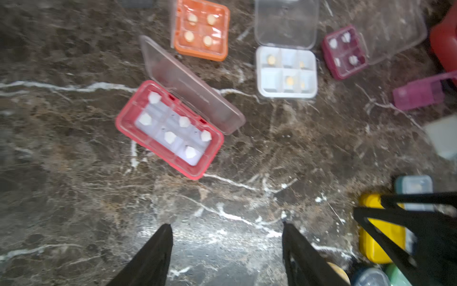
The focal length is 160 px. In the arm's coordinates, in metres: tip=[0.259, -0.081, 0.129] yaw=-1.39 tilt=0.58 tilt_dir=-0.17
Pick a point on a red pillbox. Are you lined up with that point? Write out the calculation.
Red pillbox: at (170, 131)
Where the gripper would land: (206, 190)
Offset right in the image ≈ -0.046 m
Offset up in the image ≈ 0.072 m
Image right, in the arm's axes = (cos(yaw), sin(yaw)) = (cos(-1.39), sin(-1.39)) = (0.180, -0.984)
Image up, in the arm's axes = (-sin(yaw), cos(yaw)) = (0.984, 0.180)
Move = offset right * image right + offset up * image up = -0.046 * (0.180, -0.984) + 0.072 * (0.984, 0.180) = (0.063, 0.058) m
New position = tip + move = (0.259, -0.081) + (0.063, 0.058) = (0.322, -0.023) m
Length of the move = sqrt(0.063^2 + 0.058^2) = 0.086 m
Lined up (within 0.02 m)? 0.086 >= 0.02, so no
